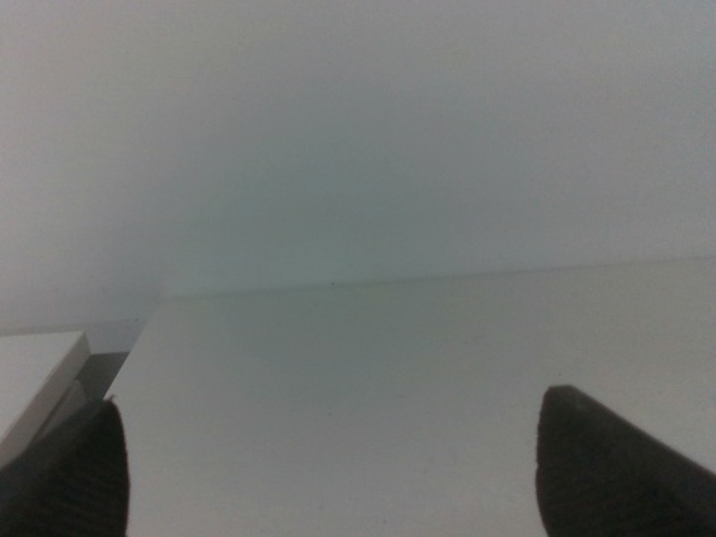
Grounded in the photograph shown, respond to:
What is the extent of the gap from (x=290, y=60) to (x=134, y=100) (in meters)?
0.142

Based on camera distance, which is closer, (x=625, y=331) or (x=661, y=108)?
(x=625, y=331)

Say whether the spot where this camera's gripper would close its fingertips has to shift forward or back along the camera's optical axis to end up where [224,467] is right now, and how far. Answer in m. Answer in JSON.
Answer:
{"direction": "forward", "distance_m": 0.300}

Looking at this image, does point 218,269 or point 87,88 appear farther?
point 218,269

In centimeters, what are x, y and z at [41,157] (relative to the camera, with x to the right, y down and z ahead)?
(-29.1, -10.2, 60.6)

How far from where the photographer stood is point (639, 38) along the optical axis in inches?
22.76

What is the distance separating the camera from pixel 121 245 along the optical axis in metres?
0.645

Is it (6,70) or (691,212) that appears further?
(691,212)

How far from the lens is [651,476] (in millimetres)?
87

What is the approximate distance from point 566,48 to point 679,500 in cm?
55.8

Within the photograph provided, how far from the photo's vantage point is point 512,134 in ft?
1.998

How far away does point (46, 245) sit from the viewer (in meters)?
0.643

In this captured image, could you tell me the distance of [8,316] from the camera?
2.212 feet

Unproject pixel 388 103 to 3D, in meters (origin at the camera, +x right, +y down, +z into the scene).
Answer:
(0.027, -0.145, 0.595)

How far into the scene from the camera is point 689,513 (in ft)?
0.259

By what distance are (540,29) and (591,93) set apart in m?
0.072

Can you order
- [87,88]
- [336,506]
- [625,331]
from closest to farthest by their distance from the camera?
1. [336,506]
2. [625,331]
3. [87,88]

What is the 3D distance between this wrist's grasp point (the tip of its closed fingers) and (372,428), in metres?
0.338

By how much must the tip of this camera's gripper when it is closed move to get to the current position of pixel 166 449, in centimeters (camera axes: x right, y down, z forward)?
(-12.3, 9.1, 32.2)

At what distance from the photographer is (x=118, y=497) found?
0.365 ft

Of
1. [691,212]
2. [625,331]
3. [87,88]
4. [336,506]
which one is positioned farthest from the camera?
[691,212]

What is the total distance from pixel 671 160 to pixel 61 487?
633 mm

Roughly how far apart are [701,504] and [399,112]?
54.4cm

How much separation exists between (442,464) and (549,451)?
30.7 cm

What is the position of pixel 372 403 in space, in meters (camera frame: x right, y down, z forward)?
(0.010, 0.095, 0.473)

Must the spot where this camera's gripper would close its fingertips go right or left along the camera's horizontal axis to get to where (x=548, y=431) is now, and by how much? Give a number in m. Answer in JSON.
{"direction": "right", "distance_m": 0.035}

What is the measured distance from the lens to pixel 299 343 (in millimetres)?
565
